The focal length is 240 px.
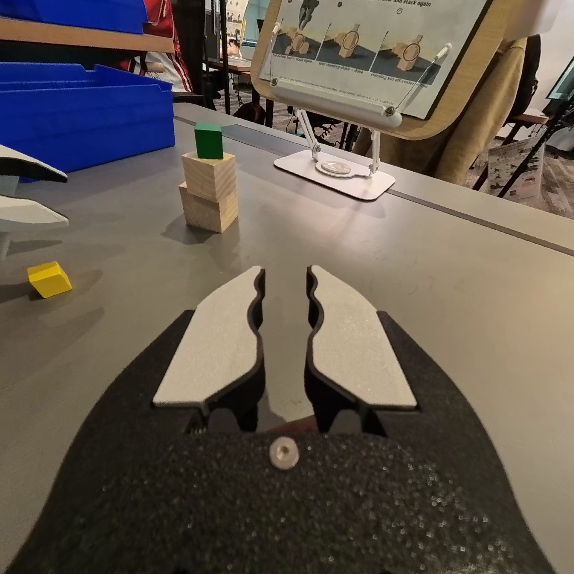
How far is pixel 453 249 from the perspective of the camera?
345 mm

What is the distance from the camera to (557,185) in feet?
10.330

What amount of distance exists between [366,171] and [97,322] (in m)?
0.540

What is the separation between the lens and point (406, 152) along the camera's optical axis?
144.8 centimetres

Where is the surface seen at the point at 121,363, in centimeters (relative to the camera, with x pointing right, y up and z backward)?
(-12.2, -5.6, -17.7)

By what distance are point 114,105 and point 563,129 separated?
6718mm

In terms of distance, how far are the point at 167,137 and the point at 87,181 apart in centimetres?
19.5

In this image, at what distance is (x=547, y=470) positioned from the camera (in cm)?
16.0

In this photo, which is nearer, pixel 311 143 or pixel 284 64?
pixel 284 64

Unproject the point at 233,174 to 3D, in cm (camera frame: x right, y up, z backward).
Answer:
(-6.1, 12.9, -27.6)

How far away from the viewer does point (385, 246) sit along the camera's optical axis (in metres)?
0.330

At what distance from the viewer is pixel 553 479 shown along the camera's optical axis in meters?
0.156

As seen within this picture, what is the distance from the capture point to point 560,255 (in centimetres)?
36.9

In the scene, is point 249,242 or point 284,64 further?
point 284,64

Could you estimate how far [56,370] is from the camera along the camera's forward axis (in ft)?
0.553

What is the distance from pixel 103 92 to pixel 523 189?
250.0 centimetres

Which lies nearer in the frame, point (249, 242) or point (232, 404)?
point (232, 404)
